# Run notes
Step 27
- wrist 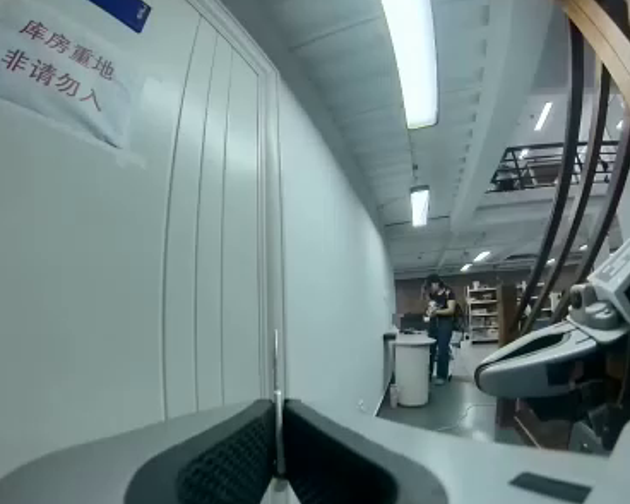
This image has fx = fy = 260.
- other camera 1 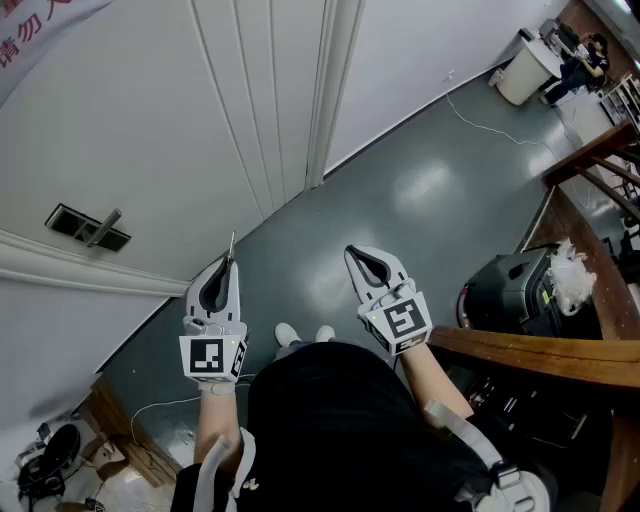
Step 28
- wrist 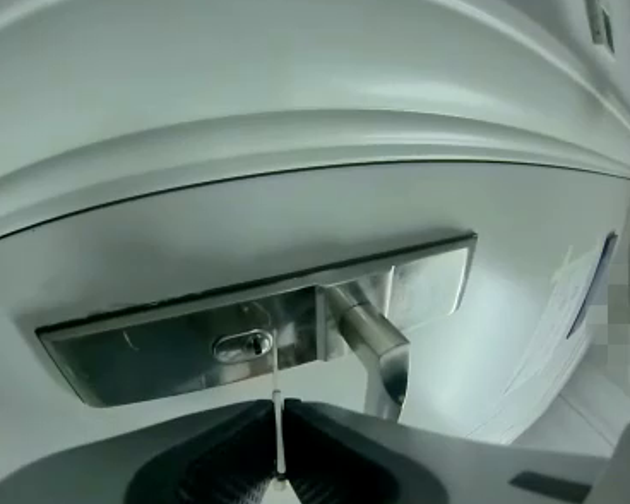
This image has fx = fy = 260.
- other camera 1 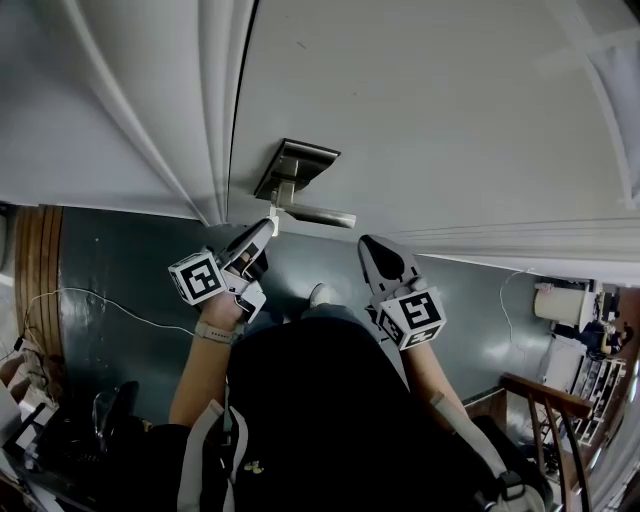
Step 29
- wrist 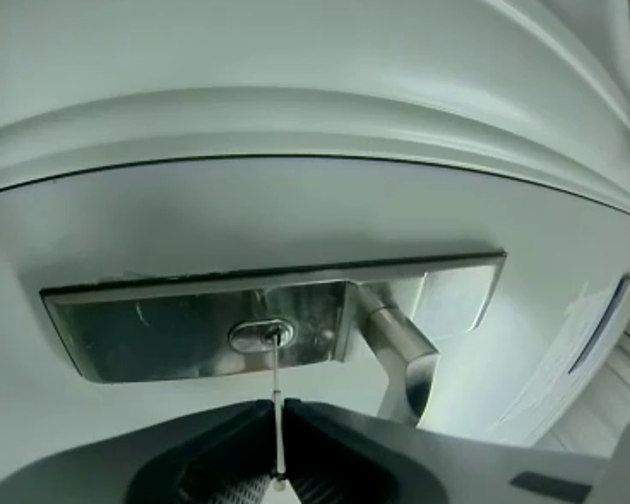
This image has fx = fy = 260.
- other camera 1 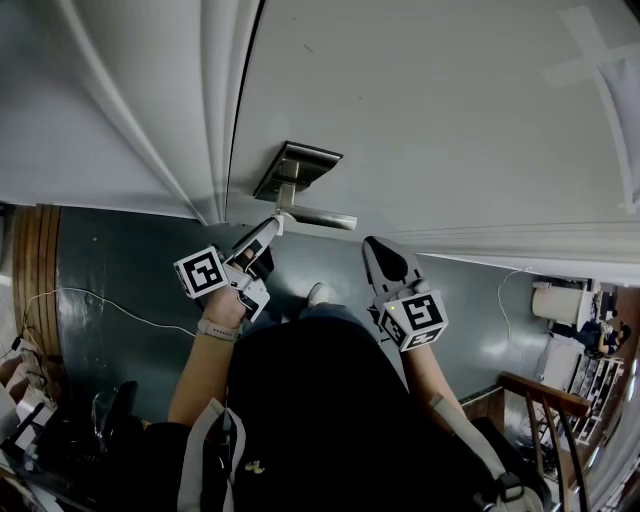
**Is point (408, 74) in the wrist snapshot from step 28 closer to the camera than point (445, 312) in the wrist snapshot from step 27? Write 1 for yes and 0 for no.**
1

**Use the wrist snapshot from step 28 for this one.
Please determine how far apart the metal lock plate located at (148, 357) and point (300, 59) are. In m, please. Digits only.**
0.17

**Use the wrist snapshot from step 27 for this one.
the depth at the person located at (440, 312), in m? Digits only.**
3.45

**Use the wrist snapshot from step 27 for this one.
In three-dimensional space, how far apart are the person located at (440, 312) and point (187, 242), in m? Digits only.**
3.67

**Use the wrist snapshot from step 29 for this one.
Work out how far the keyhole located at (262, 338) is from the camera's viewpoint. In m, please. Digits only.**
0.14

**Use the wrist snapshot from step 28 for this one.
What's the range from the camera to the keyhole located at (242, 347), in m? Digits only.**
0.14

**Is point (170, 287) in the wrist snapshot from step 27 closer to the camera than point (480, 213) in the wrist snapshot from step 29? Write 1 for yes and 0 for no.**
0

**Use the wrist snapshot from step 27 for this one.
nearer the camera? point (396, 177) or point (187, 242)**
point (187, 242)

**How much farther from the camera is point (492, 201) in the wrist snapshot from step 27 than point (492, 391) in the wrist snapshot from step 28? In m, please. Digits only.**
3.08

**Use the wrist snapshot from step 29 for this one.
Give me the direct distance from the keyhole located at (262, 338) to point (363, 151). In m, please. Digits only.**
0.11

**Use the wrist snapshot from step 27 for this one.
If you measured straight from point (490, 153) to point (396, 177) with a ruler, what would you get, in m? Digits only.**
1.08

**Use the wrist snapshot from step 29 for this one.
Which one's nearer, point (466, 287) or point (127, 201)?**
point (127, 201)

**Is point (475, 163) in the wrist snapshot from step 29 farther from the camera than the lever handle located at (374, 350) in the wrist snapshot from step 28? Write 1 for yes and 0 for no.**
1

